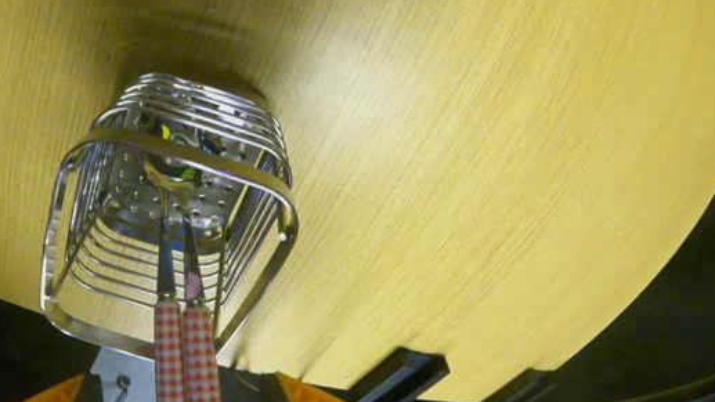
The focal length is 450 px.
how far away is the worktop located at (461, 111) from the camera in this shot
Answer in millimetres. Just the number.
228
how far away is the spot at pixel (408, 17) from the camera in this shot
Answer in millimetres. Just the number.
193
how far away is the spot at pixel (76, 351) from the camera in this shot
Answer in millimetres. Just the number.
422
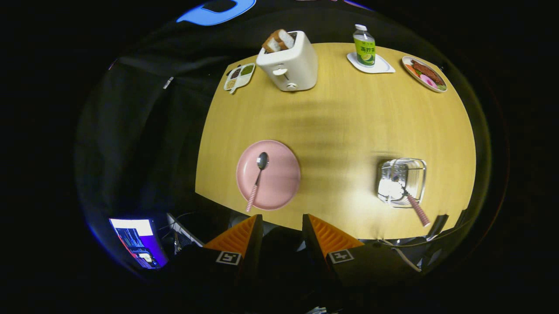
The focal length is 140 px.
how far away is the spoon located at (257, 181) from the camera in this shot
Answer in millimetres. Just the number.
410
how far away is the plate located at (279, 183) from the camera in this shot
Answer in millimetres. Just the number.
384
how far away is the small divided tray located at (239, 77) from the camera in this shot
Answer in millimetres. Just the number.
522
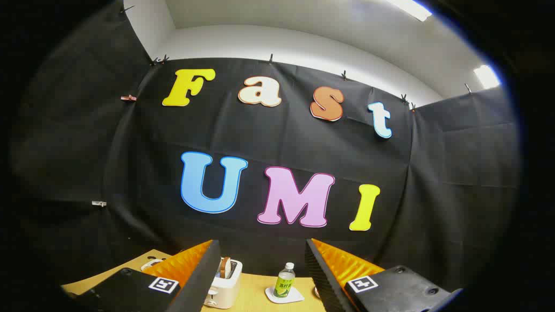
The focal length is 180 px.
how far away is the small bottle located at (285, 281) from the camera in this shot
Answer in millimetres. Just the number.
504
how far away is the spot at pixel (381, 59) from the camera in this shot
Answer in millimetres. Just the number.
1211
how far away is the white toaster located at (224, 290) from the camera in this shot
Answer in millimetres. Just the number.
357
